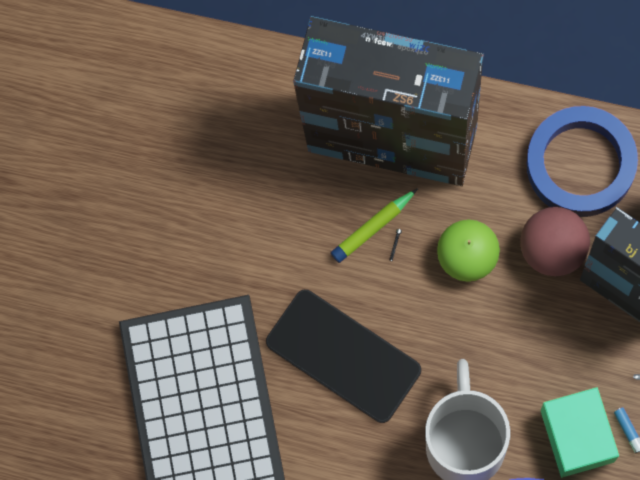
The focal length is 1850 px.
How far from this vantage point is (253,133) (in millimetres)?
1860

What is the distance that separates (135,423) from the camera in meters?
1.795

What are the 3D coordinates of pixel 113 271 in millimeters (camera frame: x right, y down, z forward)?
(-204, 31, 1833)

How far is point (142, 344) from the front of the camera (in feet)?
5.893

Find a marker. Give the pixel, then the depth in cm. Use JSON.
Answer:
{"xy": [370, 227], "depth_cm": 181.5}

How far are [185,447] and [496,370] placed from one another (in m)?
0.308

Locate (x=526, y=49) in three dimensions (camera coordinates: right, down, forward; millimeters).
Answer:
(290, -267, 2600)

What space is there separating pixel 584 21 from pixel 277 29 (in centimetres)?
43.3

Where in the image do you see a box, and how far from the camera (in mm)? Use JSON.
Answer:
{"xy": [388, 100], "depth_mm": 1631}

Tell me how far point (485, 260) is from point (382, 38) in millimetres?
254

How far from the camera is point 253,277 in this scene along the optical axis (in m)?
1.824

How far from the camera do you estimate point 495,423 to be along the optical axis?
1.762 metres

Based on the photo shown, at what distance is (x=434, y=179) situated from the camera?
6.016 ft

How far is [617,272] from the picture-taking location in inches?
66.50

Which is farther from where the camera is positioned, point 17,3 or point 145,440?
point 17,3

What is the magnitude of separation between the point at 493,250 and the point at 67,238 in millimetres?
424

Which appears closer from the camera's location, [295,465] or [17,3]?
[295,465]

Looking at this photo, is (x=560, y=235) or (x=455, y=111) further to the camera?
(x=560, y=235)

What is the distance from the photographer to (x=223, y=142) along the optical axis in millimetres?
1860
